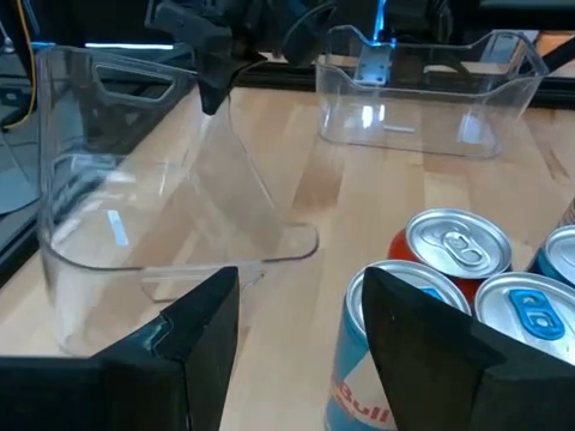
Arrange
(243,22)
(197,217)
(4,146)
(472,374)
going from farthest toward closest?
1. (4,146)
2. (197,217)
3. (243,22)
4. (472,374)

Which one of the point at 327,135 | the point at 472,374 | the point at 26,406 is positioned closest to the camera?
the point at 26,406

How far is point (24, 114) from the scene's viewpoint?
242.4 cm

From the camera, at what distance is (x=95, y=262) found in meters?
0.355

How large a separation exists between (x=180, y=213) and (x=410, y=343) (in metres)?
0.364

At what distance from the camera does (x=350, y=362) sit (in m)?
0.174

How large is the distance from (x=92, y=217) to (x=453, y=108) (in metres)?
0.424

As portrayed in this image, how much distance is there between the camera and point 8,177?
6.268ft

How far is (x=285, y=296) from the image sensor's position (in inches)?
13.18

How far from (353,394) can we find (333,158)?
34.5cm

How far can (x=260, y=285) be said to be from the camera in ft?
1.122

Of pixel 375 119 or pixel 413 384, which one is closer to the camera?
pixel 413 384

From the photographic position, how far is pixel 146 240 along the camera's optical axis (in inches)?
15.04

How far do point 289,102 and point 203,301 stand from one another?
0.571 meters

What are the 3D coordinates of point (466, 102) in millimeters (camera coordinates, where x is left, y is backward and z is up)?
(-203, -461, 129)

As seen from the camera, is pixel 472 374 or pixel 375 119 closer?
pixel 472 374

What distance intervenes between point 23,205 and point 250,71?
1608 mm

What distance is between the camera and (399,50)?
1.932 feet

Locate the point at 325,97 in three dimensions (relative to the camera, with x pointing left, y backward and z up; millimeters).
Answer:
(-46, -495, 148)

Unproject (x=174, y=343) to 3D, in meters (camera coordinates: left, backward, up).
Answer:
(0.019, -0.063, -0.021)

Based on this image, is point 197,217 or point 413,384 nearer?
point 413,384

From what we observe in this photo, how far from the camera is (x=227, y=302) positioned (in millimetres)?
84

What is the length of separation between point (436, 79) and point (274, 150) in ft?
0.939
